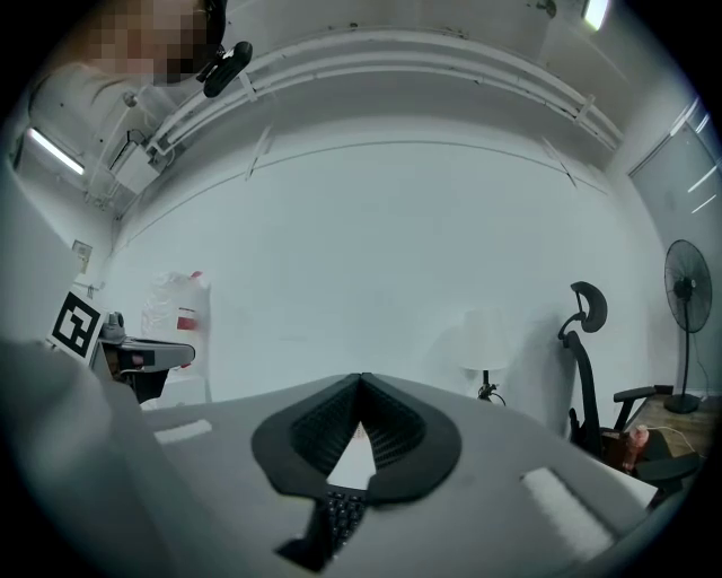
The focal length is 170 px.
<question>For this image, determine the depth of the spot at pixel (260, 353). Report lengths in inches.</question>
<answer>24.7</answer>
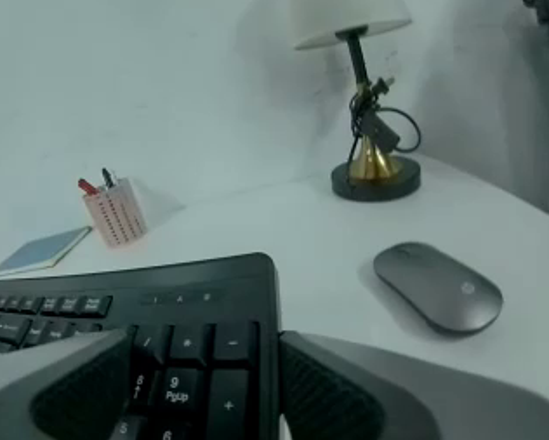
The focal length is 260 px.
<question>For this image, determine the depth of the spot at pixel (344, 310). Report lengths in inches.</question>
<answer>8.3</answer>
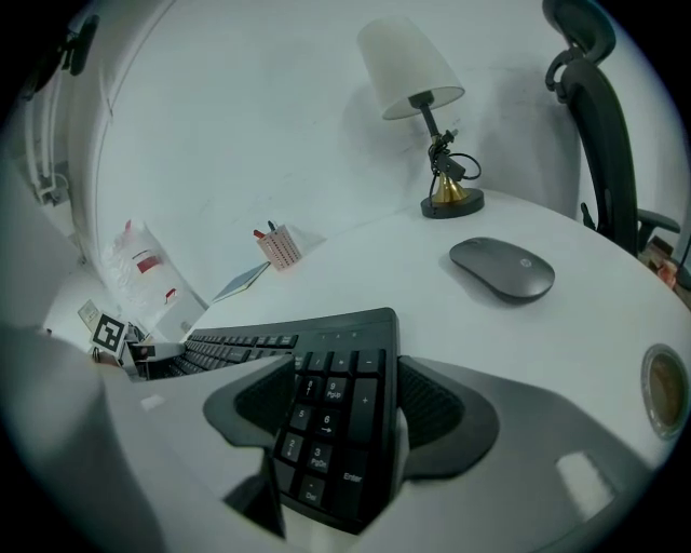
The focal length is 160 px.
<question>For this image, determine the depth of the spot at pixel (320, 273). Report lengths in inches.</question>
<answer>11.7</answer>
